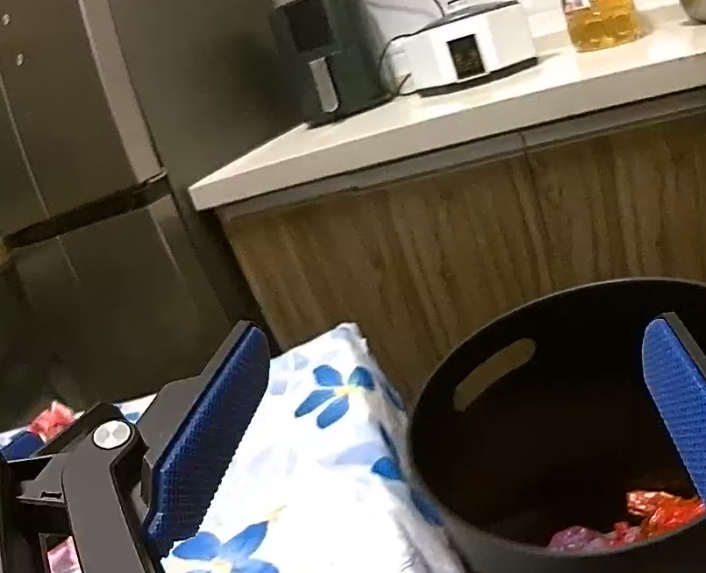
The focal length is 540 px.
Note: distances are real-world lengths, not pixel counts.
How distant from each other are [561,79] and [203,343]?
0.82 meters

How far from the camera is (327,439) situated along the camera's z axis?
455 mm

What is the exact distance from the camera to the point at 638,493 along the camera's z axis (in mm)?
416

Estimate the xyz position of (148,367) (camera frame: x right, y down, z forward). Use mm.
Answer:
(-479, 202, 1178)

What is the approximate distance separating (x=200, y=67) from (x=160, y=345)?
1.974ft

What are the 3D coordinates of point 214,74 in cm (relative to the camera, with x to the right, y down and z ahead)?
(-32.3, -45.3, 109.6)

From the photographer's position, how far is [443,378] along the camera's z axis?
34.8 centimetres

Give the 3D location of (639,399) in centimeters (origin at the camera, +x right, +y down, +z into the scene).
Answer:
(21.8, 9.8, 37.1)

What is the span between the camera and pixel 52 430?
1.373 ft

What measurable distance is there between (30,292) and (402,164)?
1.11 meters

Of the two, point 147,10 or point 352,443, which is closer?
point 352,443

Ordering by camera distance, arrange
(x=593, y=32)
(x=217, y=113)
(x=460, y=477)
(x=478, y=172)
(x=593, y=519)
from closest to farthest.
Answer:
(x=460, y=477) < (x=593, y=519) < (x=478, y=172) < (x=593, y=32) < (x=217, y=113)

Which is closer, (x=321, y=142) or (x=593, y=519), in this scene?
(x=593, y=519)

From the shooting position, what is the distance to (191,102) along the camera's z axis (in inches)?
40.61

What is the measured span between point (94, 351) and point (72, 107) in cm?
63.5

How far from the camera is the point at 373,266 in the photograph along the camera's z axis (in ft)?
3.15

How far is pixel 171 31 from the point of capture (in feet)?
3.21

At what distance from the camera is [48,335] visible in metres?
1.36

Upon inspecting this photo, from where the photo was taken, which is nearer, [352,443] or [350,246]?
[352,443]

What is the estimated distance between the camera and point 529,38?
934 millimetres

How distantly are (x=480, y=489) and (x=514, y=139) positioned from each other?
21.77 inches

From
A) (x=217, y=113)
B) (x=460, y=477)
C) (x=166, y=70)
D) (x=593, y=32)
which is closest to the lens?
(x=460, y=477)

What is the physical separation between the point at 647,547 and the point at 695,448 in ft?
0.43
